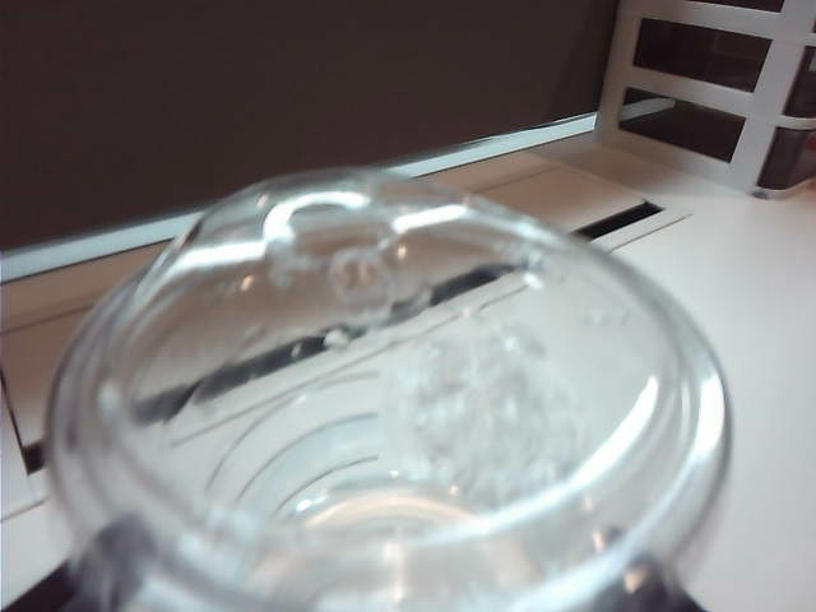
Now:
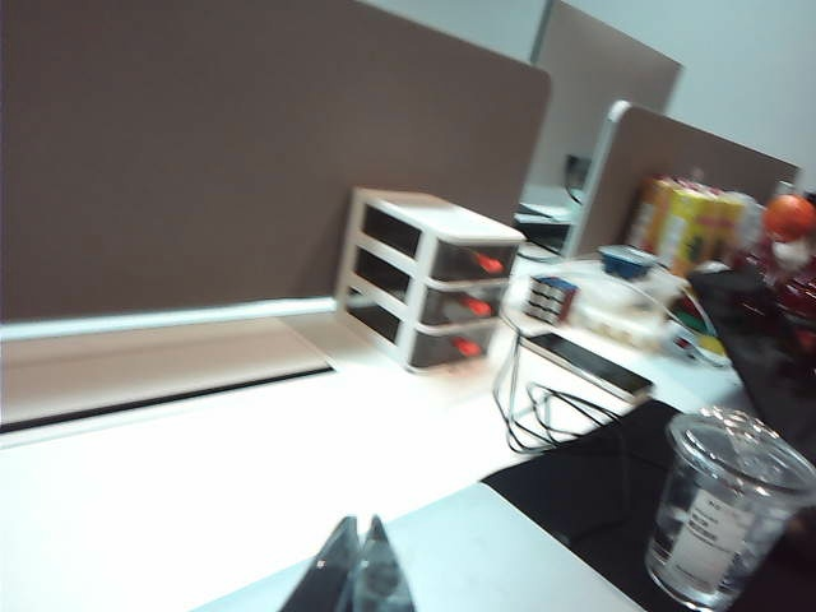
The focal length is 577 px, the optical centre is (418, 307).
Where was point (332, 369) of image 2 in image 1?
[657, 208]
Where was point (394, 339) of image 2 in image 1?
[728, 153]
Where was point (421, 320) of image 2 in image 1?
[785, 110]
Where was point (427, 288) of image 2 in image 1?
[806, 51]
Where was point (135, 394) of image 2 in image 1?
[431, 277]
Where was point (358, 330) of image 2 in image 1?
[645, 151]
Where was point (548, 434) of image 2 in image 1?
out of view
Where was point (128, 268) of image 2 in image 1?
[357, 94]
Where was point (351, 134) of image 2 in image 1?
out of view
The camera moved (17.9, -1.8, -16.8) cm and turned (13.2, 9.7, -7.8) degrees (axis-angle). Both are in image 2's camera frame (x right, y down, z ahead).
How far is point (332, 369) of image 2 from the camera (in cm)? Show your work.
Same point in image 1: (657, 208)
Lens distortion: small
With the camera's turn undone = (657, 208) rotated by (-13.2, -9.7, 7.8) degrees = (549, 368)
Shift in x = 549 - 332 = 217 px
Pixels from centre = 549 - 418 = 131 px
Depth = (focal length · move right - pixels from centre · move ahead) / shift = (577 · 17.9 - 131 · (-16.8)) / 217 = (10328.3 - (-2200.8)) / 217 = 12529.1 / 217 = 57.7 cm
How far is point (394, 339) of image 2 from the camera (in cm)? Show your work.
Same point in image 1: (728, 153)
Lens distortion: small
With the camera's turn undone = (728, 153) rotated by (-13.2, -9.7, 7.8) degrees = (613, 328)
Shift in x = 613 - 394 = 219 px
Pixels from centre = 613 - 418 = 195 px
Depth = (focal length · move right - pixels from centre · move ahead) / shift = (577 · 17.9 - 195 · (-16.8)) / 219 = (10328.3 - (-3276)) / 219 = 13604.3 / 219 = 62.1 cm
